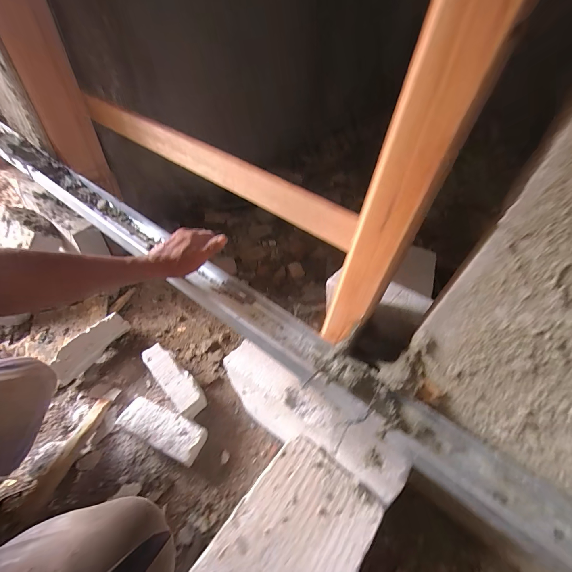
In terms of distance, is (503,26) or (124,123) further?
(124,123)

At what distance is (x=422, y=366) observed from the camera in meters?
0.404

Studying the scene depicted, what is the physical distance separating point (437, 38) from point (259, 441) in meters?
0.724

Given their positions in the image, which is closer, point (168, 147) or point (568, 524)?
point (568, 524)

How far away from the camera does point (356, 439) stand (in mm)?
488

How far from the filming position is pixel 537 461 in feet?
1.218

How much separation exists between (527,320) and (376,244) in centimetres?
16.0

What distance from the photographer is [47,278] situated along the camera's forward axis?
1.216 feet

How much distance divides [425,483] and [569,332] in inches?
18.71

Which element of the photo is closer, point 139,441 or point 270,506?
point 270,506

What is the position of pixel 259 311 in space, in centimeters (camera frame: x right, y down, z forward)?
(-4.8, 4.6, 54.0)

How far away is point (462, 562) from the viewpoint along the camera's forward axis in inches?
21.01

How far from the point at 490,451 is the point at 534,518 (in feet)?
0.256

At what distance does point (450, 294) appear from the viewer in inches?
12.72

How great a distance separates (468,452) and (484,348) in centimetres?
17.9

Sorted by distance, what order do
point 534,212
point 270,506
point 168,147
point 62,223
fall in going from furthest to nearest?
point 62,223
point 168,147
point 270,506
point 534,212

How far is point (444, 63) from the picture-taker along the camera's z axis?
0.204 meters

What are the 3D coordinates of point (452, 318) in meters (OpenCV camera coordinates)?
(0.190, 0.036, 0.335)

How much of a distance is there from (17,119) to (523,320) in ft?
3.244

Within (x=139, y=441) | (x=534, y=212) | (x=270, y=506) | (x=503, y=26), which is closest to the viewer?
(x=503, y=26)

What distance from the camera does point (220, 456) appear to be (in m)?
0.653

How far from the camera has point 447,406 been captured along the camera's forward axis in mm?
411

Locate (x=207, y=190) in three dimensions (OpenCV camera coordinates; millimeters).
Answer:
(-285, -346, 1066)
